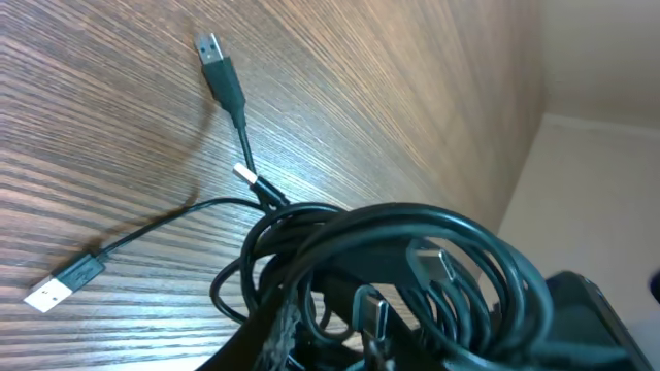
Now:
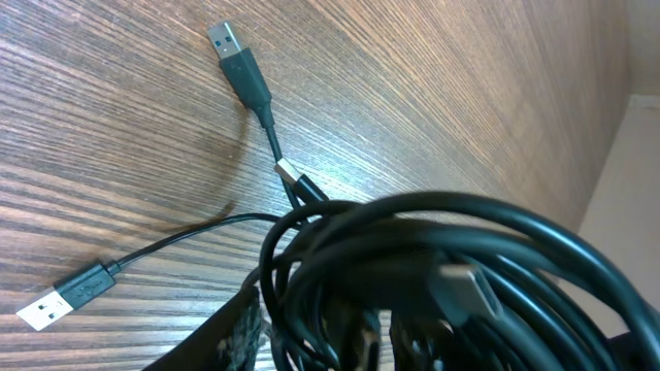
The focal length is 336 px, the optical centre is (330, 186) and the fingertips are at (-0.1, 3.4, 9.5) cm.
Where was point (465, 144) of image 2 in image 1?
[406, 150]
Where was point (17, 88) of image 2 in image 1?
[25, 84]
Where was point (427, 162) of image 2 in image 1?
[373, 163]
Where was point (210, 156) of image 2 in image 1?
[189, 151]
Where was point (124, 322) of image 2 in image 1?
[102, 296]
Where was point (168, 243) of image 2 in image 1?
[147, 227]
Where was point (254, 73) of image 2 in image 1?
[232, 80]
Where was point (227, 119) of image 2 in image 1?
[204, 119]
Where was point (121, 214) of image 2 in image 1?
[107, 200]
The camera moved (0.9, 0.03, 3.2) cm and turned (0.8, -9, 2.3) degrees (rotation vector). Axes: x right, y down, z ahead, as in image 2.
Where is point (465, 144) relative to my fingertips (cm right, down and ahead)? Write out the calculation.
Same point in image 1: (406, 150)
Lens distortion: small
Corrected for the turn = (406, 150) rotated by (-0.8, 9, -2.3) degrees = (462, 149)
Shift in y = 149 − 144 = 5 px, too small to triangulate
Depth by eye ≈ 31.8 cm
Right of the camera = (x − centre x) × depth / focal length = (465 − 330) × 31.8 / 336 = 12.8 cm
Down from the camera = (y − centre y) × depth / focal length = (144 − 186) × 31.8 / 336 = -4.0 cm
From the fingertips = (right, down, depth) − fingertips = (12.8, -4.0, 31.8) − (-0.1, 3.4, 9.5) = (12.9, -7.4, 22.3) cm
Is that point where the fingertips would close? no
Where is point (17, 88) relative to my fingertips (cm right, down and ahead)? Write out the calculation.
Same point in image 1: (25, 84)
Lens distortion: small
Corrected for the turn = (25, 84) rotated by (-0.8, 9, -2.3) degrees = (108, 110)
Shift in x = 108 − 17 = 91 px
Pixels from centre = 108 − 330 = -222 px
Depth = (focal length × move right − pixels from centre × move ahead) / shift = (336 × 0.9 − (-222) × 3.2) / 91 = (302.4 − (-710.4)) / 91 = 1012.8 / 91 = 11.1 cm
Right of the camera ≈ -10.5 cm
Down from the camera ≈ -3.3 cm
From the fingertips = (right, down, depth) − fingertips = (-10.5, -3.3, 11.1) − (-0.1, 3.4, 9.5) = (-10.4, -6.7, 1.6) cm
Is that point where the fingertips would close? no
